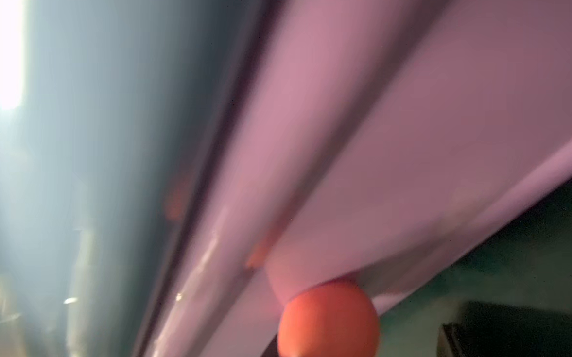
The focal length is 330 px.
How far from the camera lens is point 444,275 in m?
0.095

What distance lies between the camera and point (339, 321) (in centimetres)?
7.7

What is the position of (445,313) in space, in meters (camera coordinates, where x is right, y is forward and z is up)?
(0.049, 0.094, -0.039)

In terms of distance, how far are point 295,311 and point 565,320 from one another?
64 mm

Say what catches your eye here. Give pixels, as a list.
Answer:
- purple bottom drawer (491, 79)

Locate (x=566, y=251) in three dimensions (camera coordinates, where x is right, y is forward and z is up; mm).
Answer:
(65, 65, -16)

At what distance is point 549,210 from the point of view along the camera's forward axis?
69mm

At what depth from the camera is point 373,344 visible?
78mm

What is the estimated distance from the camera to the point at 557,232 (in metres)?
0.067

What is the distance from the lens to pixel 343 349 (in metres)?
0.074

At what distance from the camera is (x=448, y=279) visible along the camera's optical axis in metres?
0.094

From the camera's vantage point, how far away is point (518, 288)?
7.5 cm

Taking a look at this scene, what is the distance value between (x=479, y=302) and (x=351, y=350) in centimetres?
4.1
